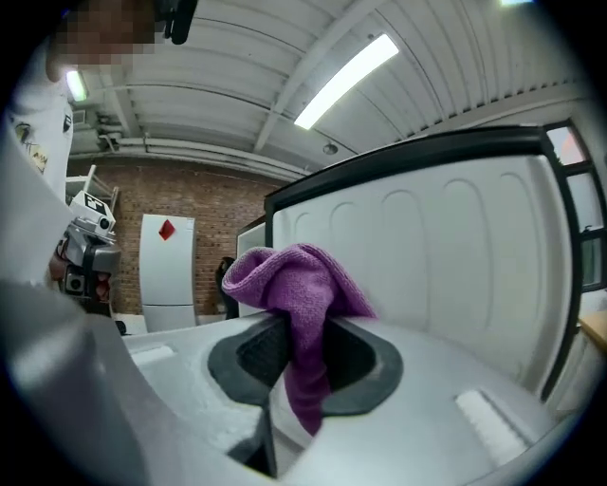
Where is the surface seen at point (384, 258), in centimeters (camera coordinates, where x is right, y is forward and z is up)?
(7.1, 12.3, -1.7)

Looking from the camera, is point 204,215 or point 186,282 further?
point 204,215

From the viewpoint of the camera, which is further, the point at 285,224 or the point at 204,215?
the point at 204,215

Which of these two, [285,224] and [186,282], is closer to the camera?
[285,224]

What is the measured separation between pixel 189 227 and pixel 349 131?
88.88 inches

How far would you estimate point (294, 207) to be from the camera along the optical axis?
7.70 inches

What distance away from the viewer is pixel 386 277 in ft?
0.394

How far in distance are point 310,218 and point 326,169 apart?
6.3cm

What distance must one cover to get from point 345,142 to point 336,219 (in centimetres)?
235.8

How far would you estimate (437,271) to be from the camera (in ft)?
0.303

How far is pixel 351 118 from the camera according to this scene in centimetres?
145.2

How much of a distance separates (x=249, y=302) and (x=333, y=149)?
6.308 feet

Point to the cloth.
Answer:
(294, 284)

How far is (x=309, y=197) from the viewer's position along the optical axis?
181 mm

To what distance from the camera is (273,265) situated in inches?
3.70

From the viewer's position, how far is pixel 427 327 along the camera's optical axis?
0.091 m

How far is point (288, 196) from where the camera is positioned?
19.4 cm

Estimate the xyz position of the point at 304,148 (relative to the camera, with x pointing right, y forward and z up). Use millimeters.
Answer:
(-43, 2052, 1453)
